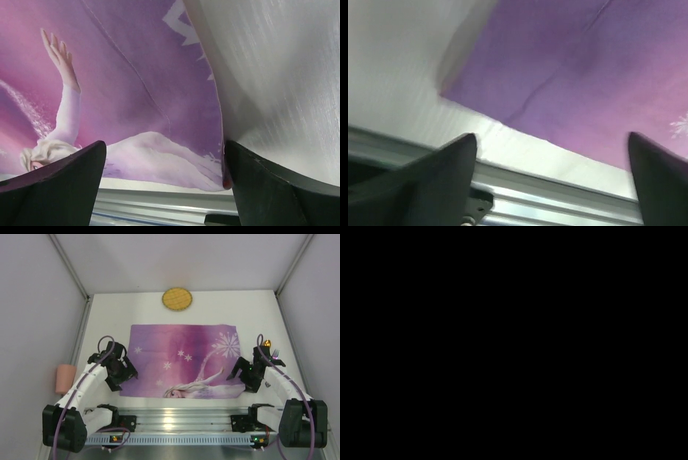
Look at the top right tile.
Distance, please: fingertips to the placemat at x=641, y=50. 8.1 cm
